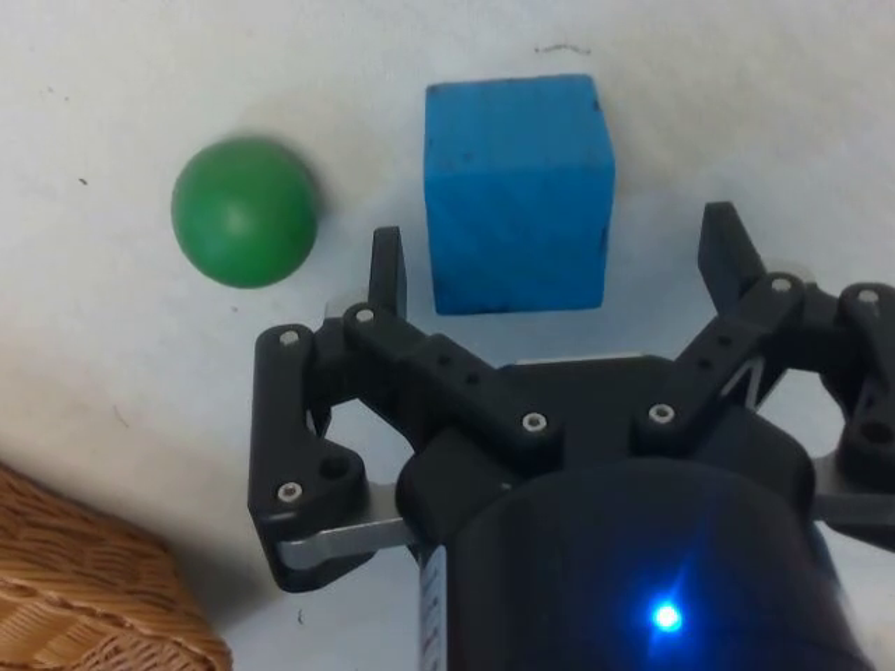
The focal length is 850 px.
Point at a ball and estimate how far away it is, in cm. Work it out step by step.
Position in the image: (245, 211)
Edges: (246, 137), (246, 288)
Size in pixels = 288 - 137 = 151 px
Physical size ~ 4.4 cm
Depth = focal length * physical size / size in pixels = 850 * 4.4 / 151 = 24.8 cm
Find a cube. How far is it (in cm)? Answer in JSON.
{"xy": [518, 192], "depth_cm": 22.0}
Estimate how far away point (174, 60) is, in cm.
24.8
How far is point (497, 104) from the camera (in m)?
0.241
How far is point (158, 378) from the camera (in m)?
0.337
